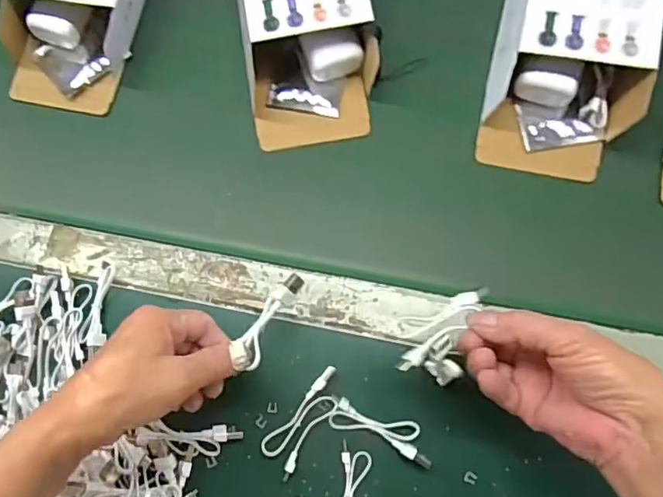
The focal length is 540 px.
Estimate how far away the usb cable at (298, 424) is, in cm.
39.1
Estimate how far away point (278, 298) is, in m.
0.353
